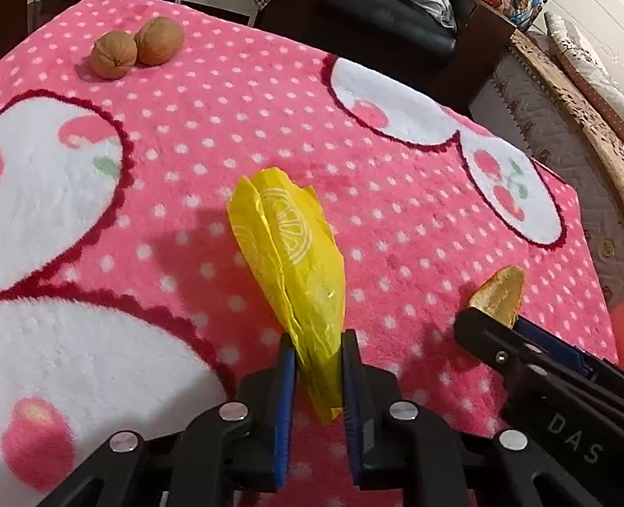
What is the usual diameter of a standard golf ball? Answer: A standard golf ball is about 43 millimetres across.
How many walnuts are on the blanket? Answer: There are two walnuts on the blanket.
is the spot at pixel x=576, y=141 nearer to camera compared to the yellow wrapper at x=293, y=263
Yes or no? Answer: No
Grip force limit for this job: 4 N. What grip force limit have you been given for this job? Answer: 4 N.
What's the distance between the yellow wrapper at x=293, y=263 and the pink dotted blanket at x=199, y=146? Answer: 10.3 cm
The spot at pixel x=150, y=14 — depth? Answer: 22.8 cm
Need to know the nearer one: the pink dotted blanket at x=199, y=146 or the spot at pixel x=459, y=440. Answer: The spot at pixel x=459, y=440
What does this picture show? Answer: It shows a black gripper around a yellow wrapper over a pink, white-dotted blanket, with two brown nuts and a small gold-coloured object nearby.
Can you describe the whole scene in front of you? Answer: My gripper's black jaws are around a crinkled yellow wrapper above a pink blanket with white dots and large white patches. Two round brown nuts lie near the far edge, and a small gold-coloured object is off to the right, by another black gripper part. Dark seating and patterned furniture are visible in the background.
